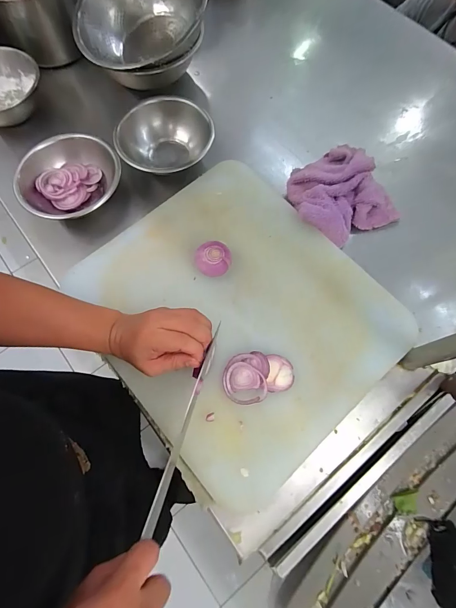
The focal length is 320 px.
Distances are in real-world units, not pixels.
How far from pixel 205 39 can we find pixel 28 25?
33.0cm

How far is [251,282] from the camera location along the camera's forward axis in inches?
17.56

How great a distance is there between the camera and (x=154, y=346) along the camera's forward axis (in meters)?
0.338

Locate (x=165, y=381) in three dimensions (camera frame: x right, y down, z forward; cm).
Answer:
(-8.1, 9.9, 40.9)

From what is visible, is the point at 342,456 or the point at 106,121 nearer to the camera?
the point at 342,456

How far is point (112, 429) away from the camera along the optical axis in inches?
20.55

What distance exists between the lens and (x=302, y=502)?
15.20 inches

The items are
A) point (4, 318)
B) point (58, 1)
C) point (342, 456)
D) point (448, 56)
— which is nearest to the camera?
point (4, 318)

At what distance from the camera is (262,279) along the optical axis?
0.450 metres

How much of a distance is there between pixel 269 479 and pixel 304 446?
56 mm

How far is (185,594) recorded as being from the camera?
1.069m

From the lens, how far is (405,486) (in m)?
0.488

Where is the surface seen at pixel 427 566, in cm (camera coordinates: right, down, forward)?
(29.8, 39.3, 47.7)

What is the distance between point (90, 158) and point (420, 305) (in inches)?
27.93

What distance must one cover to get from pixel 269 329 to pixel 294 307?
47 mm

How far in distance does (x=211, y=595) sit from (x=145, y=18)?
1575 millimetres

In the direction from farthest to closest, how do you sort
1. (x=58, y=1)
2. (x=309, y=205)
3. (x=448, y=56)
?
(x=448, y=56) > (x=58, y=1) > (x=309, y=205)

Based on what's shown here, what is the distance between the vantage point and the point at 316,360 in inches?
16.04

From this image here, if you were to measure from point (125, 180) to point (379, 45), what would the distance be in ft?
2.461

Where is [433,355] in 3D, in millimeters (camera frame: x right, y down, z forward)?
(239, 60, 372)

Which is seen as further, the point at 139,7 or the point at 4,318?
the point at 139,7

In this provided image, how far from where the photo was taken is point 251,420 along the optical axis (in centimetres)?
38.6

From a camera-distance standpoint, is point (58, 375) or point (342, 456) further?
point (58, 375)
